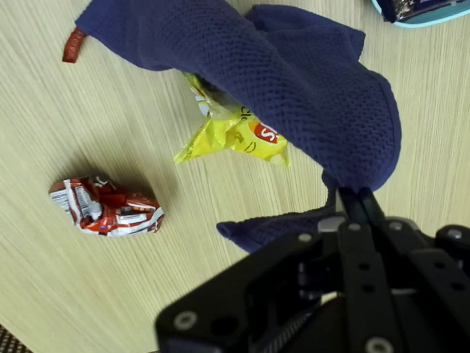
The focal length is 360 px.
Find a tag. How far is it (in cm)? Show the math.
Pixel: (73, 45)
Edges: (66, 62), (80, 29)
Span in pixels = √((80 - 66)² + (62 - 29)²) = 36 px
Actual span ≈ 4.0 cm
Distance = focal length · actual span / span in pixels = 360 · 4.0 / 36 = 40.0 cm
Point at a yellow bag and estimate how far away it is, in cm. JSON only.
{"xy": [260, 141], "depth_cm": 41.3}
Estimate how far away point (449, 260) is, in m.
0.099
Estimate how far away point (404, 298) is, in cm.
9.5
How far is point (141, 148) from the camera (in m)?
0.463
